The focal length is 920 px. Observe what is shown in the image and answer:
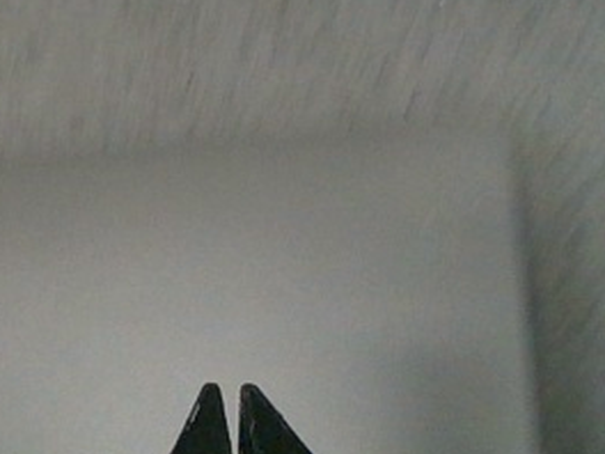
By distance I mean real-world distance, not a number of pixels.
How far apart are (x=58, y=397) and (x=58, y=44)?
0.110 m

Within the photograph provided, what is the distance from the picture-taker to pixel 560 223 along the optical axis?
218 millimetres

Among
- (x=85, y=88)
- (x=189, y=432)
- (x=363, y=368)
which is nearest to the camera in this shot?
(x=189, y=432)

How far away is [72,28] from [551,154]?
13.5cm

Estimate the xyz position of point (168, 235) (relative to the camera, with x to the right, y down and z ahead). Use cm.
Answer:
(-3.2, 0.2, 21.8)

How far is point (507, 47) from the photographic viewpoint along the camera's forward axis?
23.3 cm

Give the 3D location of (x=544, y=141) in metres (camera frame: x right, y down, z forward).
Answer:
(0.055, -0.020, 0.224)

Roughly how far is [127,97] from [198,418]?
167 mm

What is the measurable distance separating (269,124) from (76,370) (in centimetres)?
7.8

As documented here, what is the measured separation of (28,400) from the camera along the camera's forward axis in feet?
0.657

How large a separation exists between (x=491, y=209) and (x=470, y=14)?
0.188ft

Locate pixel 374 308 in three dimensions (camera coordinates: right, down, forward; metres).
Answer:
(0.015, 0.017, 0.202)

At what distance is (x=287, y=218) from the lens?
214mm

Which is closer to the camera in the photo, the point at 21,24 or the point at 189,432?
the point at 189,432

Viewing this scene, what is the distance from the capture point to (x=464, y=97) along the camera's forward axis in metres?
0.228

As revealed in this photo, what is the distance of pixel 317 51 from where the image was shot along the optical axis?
0.787ft

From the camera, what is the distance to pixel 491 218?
20.8cm

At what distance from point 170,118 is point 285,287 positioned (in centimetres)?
6.2

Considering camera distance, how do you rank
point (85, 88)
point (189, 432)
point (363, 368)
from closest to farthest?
point (189, 432) → point (363, 368) → point (85, 88)

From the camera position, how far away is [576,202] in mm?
219

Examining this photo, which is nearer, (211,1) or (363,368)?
(363,368)

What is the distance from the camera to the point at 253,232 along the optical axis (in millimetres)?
214
